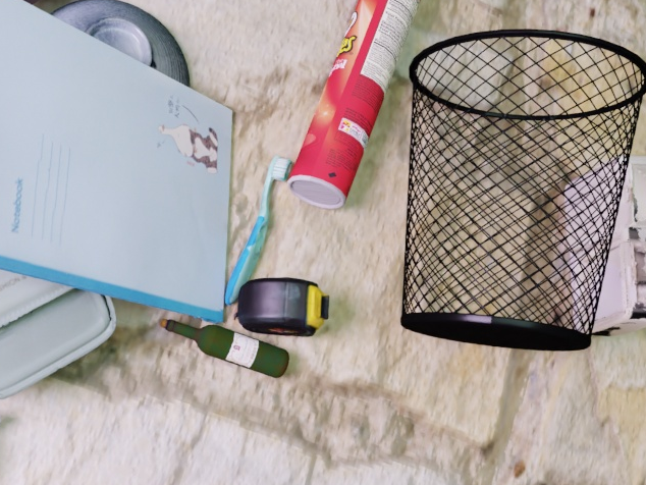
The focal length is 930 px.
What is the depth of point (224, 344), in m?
0.725
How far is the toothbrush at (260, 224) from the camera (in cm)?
76.0
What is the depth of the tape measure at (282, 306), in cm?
73.0
